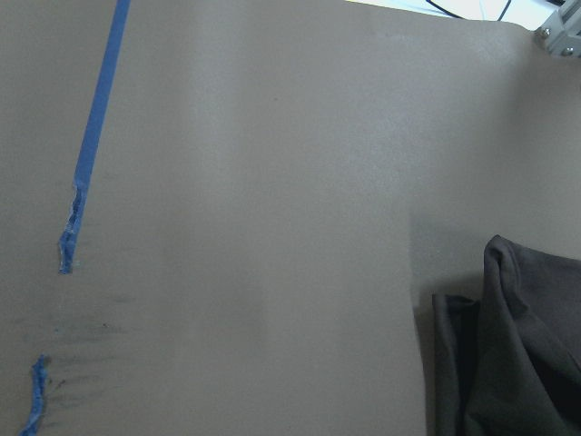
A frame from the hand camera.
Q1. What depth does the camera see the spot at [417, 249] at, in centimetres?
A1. ~29.0 cm

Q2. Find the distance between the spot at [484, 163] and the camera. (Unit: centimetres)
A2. ~32.8 cm

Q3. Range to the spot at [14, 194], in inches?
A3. ~10.1 in

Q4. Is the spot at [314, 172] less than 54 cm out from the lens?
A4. yep

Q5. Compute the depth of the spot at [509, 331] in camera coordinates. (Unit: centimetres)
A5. ~24.5 cm

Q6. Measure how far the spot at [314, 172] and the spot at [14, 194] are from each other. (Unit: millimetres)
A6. ~190 mm

